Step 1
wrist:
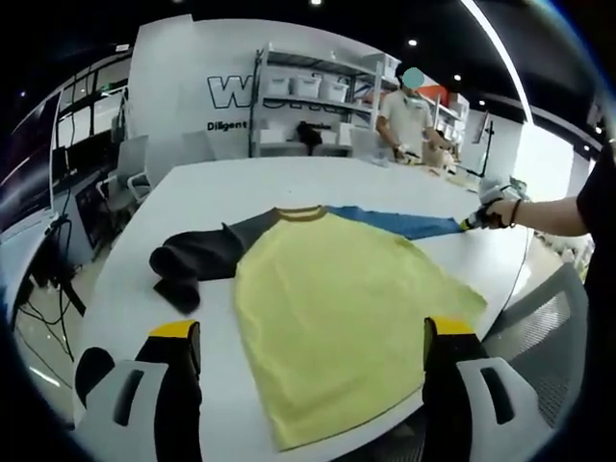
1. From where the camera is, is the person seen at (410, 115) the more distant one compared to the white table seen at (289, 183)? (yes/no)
yes
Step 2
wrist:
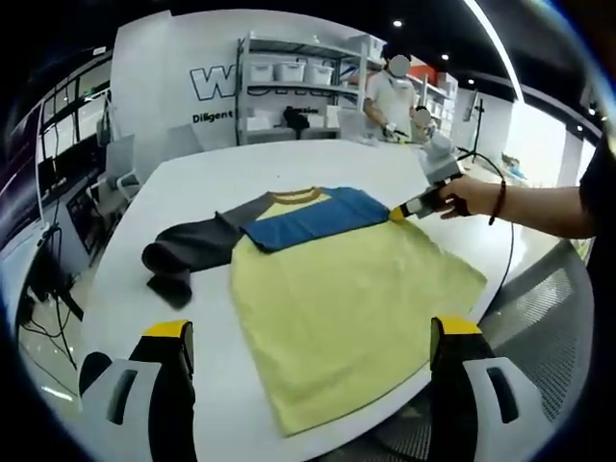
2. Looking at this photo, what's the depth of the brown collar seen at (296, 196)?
Its depth is about 1.5 feet.
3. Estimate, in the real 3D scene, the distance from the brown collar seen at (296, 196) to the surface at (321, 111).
That's roughly 8.1 feet.
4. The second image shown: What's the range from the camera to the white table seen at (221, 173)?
Estimated at 2.0 feet.
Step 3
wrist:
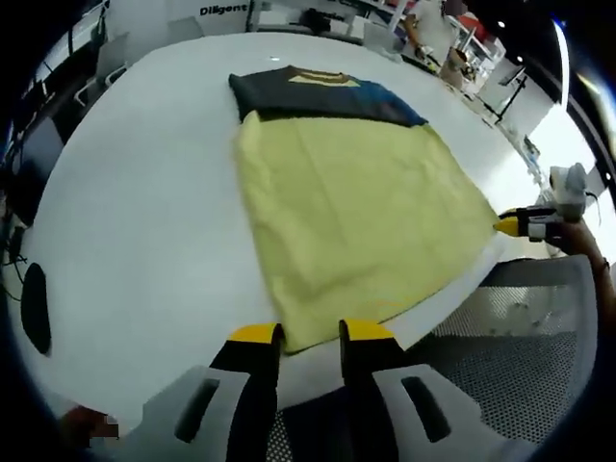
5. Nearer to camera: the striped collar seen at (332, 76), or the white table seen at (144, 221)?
I'd say the white table.
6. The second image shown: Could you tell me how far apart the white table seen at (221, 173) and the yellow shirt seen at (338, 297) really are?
I'd say 1.9 feet.
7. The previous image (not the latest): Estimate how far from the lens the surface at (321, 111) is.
About 7.9 feet from the camera.
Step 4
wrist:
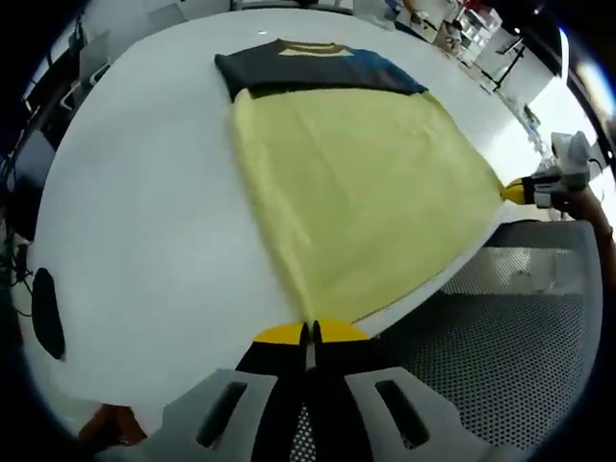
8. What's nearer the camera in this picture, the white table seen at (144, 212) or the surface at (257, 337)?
The surface at (257, 337) is nearer.
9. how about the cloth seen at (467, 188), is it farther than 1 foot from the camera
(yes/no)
no
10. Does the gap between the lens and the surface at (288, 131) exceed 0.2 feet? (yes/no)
yes
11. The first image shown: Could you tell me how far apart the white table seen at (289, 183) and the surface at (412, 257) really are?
They're about 1.6 feet apart.
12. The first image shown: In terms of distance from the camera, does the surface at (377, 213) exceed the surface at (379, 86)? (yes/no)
no
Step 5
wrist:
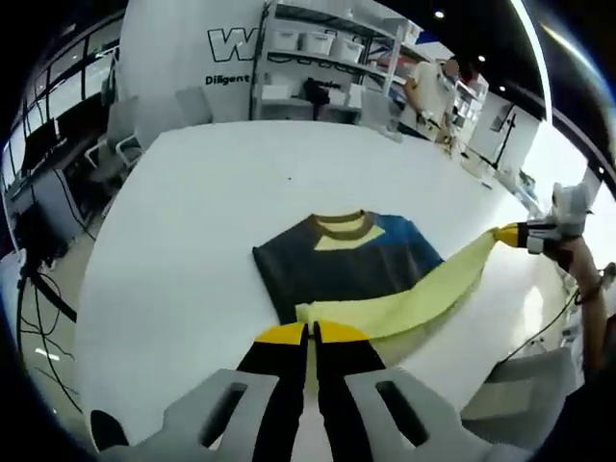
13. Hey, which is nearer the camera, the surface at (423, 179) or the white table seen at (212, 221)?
The white table seen at (212, 221) is the nearer one.
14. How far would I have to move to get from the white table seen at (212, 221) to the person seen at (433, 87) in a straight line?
5.5 feet or so.
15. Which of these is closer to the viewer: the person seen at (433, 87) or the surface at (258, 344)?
That would be the surface at (258, 344).
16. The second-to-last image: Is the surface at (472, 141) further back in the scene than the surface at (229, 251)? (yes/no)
yes
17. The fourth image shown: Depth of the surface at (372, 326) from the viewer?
About 0.4 feet.
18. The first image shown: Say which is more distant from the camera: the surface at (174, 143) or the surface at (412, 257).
The surface at (174, 143) is deeper.
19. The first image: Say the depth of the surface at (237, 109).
The depth is 7.1 feet.
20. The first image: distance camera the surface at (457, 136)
That's 11.4 feet.
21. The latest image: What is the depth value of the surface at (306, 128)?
Approximately 2.8 feet.
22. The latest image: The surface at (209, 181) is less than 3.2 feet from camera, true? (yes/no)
yes
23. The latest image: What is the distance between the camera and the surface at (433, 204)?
The surface at (433, 204) sits about 1.8 feet away.
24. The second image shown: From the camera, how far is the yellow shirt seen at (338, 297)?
Roughly 0.8 feet.
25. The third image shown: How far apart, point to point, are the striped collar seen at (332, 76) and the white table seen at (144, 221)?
The distance is about 1.4 feet.
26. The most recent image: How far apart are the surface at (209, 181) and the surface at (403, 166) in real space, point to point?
It's about 2.2 feet.
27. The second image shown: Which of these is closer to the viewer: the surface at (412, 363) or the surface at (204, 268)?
The closer one is the surface at (412, 363).
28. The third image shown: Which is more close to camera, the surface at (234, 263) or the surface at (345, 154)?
Looks like the surface at (234, 263).
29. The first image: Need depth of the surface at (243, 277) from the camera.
0.9 feet.
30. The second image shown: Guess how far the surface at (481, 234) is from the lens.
Its depth is about 1.3 feet.
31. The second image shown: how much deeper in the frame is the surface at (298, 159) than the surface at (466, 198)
It's 1.7 feet farther away.
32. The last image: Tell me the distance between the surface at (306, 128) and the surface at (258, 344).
roughly 3.1 feet
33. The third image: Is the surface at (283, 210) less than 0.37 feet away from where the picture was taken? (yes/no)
no
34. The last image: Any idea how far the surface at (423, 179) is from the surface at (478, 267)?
They're about 1.7 feet apart.
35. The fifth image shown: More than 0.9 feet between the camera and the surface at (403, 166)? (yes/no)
yes
